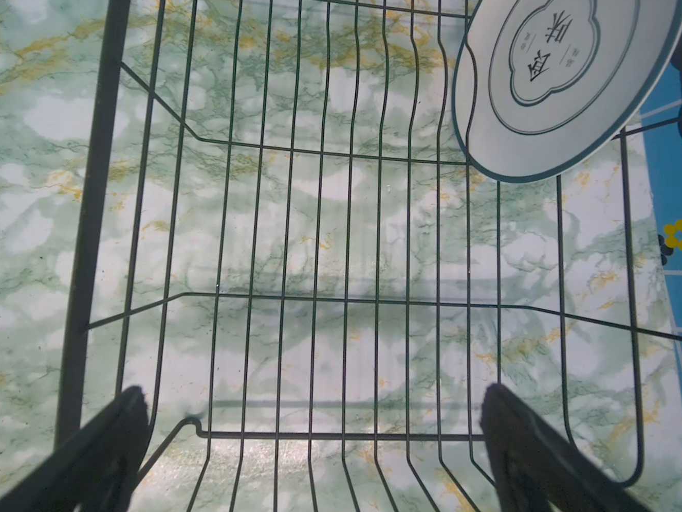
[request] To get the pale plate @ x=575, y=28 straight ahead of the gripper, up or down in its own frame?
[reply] Shift up.
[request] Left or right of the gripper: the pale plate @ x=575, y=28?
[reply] Pretty sure it's right.
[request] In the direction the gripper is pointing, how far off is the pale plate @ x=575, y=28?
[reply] 7.6 in from the fingertips.
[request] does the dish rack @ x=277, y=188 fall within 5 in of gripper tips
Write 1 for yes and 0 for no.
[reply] 0
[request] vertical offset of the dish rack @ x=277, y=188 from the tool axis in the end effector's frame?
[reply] You'd move 1.4 in down.
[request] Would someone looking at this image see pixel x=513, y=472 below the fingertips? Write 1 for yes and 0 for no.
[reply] 1.
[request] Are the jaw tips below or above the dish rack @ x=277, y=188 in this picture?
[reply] The jaw tips appear below the dish rack @ x=277, y=188 in the picture.
